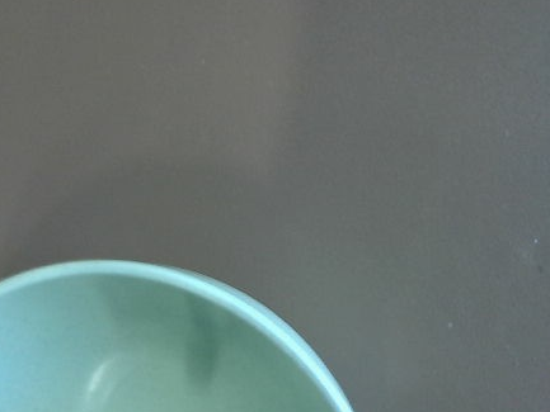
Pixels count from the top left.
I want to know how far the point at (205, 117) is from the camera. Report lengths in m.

0.191 metres

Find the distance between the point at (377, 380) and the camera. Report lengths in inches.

7.4 inches

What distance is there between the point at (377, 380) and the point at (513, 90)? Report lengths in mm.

99 millimetres

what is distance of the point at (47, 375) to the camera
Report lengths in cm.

18.3 centimetres

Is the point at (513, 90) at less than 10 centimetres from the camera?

No

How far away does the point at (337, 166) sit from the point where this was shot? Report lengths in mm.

185 millimetres

